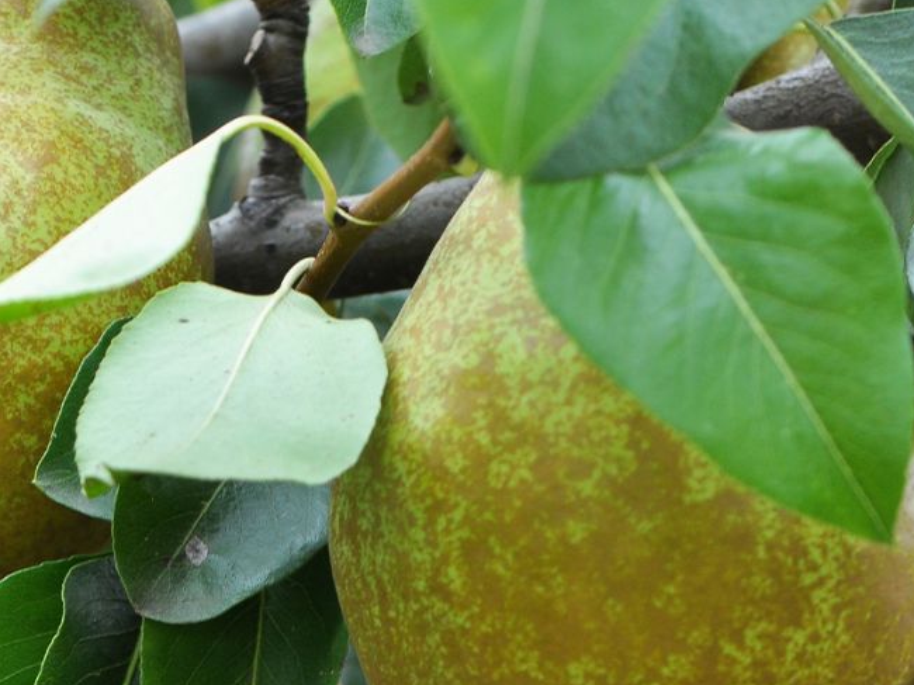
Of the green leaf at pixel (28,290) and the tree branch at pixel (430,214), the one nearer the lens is the green leaf.
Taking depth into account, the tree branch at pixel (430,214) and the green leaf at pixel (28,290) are 15 centimetres apart.
